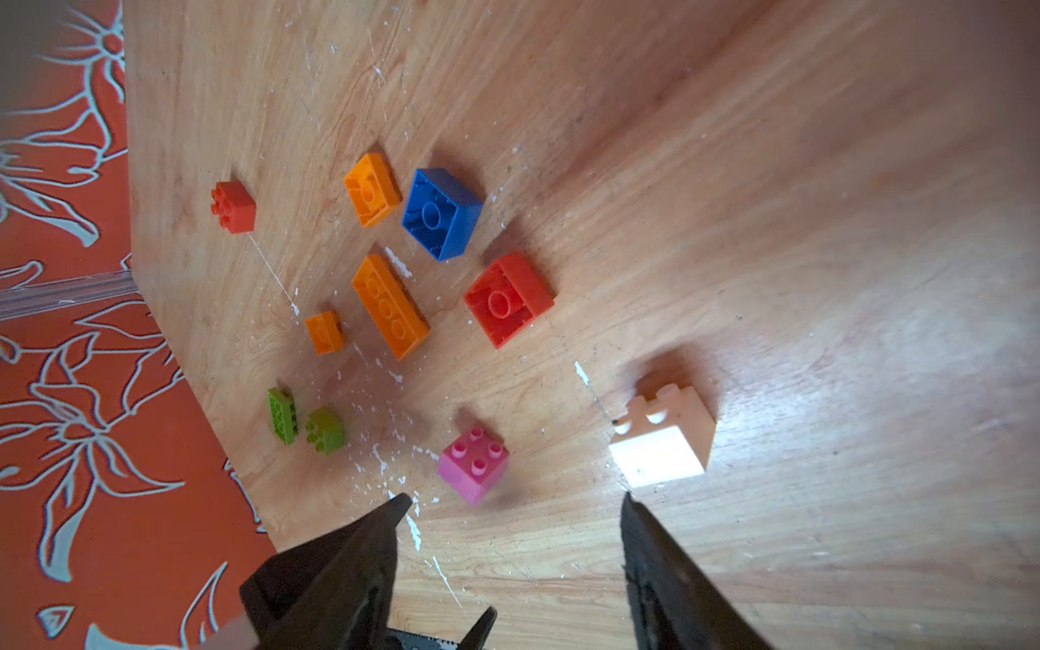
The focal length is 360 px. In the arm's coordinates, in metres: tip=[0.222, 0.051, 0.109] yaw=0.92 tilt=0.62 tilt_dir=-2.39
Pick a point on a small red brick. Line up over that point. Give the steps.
Small red brick: pixel (231, 207)
Going straight down, the gripper lands at: (633, 367)
Gap right in the image ≈ -0.364 m
Gap up in the image ≈ 0.049 m
Image right, in the arm's axes = (cos(yaw), sin(yaw)) = (cos(0.92), sin(0.92)) = (0.606, 0.796)
Image up, in the arm's axes = (-sin(yaw), cos(yaw)) = (-0.796, 0.606)
Move = gap right × image right + gap up × image up = -0.364 × (0.606, 0.796) + 0.049 × (-0.796, 0.606) = (-0.260, -0.260) m
Target = tip + move = (0.222, 0.051) + (-0.260, -0.260) = (-0.038, -0.209) m
Length of the move = √((-0.260)² + (-0.260)²) = 0.368 m
Lined up before moving (within 0.02 m)? 0.368 ≥ 0.02, so no
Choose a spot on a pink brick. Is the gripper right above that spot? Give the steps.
Pink brick: pixel (475, 464)
Going straight down, the gripper lands at: (633, 367)
Gap right in the image ≈ -0.081 m
Gap up in the image ≈ -0.078 m
Image right, in the arm's axes = (cos(yaw), sin(yaw)) = (cos(0.92), sin(0.92)) = (0.606, 0.796)
Image up, in the arm's axes = (-sin(yaw), cos(yaw)) = (-0.796, 0.606)
Move = gap right × image right + gap up × image up = -0.081 × (0.606, 0.796) + (-0.078) × (-0.796, 0.606) = (0.013, -0.112) m
Target = tip + move = (0.222, 0.051) + (0.013, -0.112) = (0.235, -0.061) m
Length of the move = √(0.013² + (-0.112)²) = 0.113 m
Lined up (within 0.02 m)? 0.113 ≥ 0.02, so no
